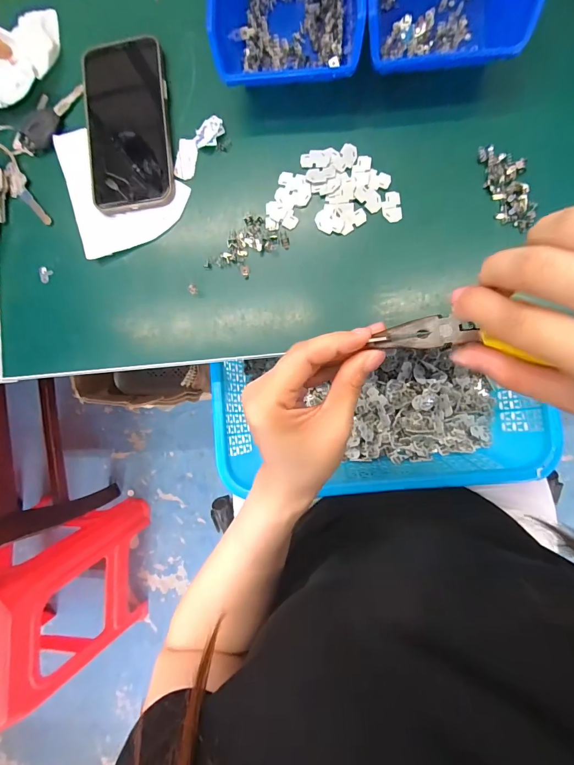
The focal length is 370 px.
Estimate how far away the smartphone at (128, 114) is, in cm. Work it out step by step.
Edges: (121, 41), (136, 210)
Physical size across the line of sight ≈ 15.9 cm
Size in the image = sqrt((136 - 121)^2 + (210 - 41)^2) = 170 px
Depth = focal length * physical size / size in the image = 370 * 15.9 / 170 = 34.6 cm
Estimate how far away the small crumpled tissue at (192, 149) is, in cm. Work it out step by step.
Edges: (220, 117), (175, 176)
Physical size across the line of sight ≈ 6.9 cm
Size in the image = sqrt((220 - 175)^2 + (176 - 117)^2) = 74 px
Depth = focal length * physical size / size in the image = 370 * 6.9 / 74 = 34.5 cm
